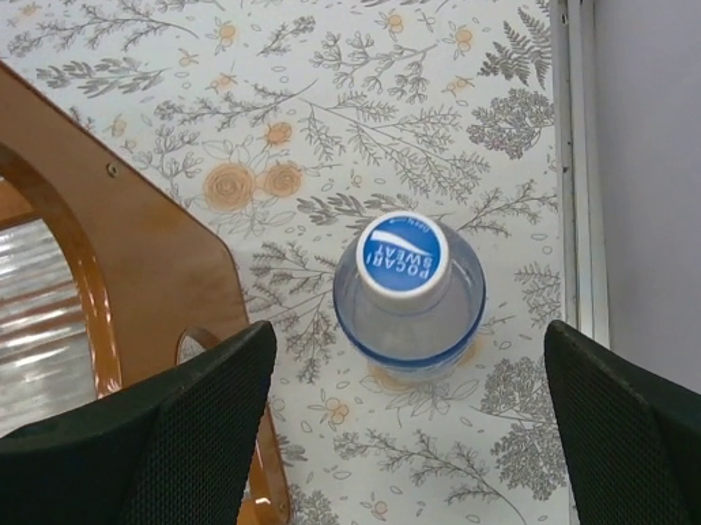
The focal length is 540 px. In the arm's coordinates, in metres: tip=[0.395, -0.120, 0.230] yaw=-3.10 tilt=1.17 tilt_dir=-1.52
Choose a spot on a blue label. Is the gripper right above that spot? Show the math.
Blue label: at (402, 250)
Spot straight below the gripper: (413, 356)
Gap right in the image ~ -0.002 m
Gap up in the image ~ 0.027 m
Image right, in the arm's axes = (cos(yaw), sin(yaw)) = (cos(-3.10), sin(-3.10)) = (-0.999, -0.042)
Image up, in the arm's axes = (-sin(yaw), cos(yaw)) = (0.042, -0.999)
Move = gap right * image right + gap up * image up = -0.002 * (-0.999, -0.042) + 0.027 * (0.042, -0.999) = (0.003, -0.027) m
Target = tip + move = (0.395, -0.120) + (0.003, -0.027) = (0.398, -0.147) m
Length of the move = sqrt(0.003**2 + (-0.027)**2) = 0.027 m
Lined up (within 0.02 m)? 0.027 >= 0.02, so no
